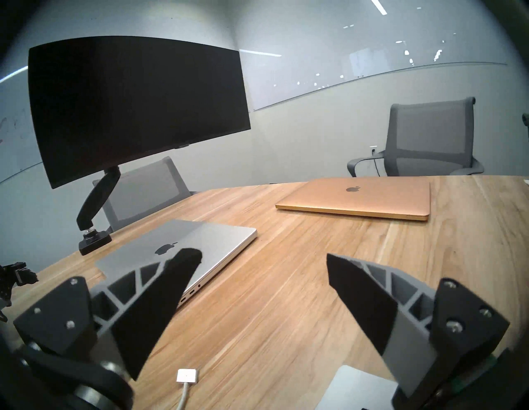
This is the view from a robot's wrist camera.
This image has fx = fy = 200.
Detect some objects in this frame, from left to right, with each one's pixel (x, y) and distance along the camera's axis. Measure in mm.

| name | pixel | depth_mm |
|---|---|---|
| black curved monitor | [97, 104] | 447 |
| gray mesh office chair | [138, 193] | 1062 |
| white cable connector | [187, 376] | 152 |
| silver laptop | [218, 244] | 350 |
| whiteboard | [289, 49] | 2132 |
| gold laptop | [408, 198] | 339 |
| gray mesh office chair | [435, 138] | 798 |

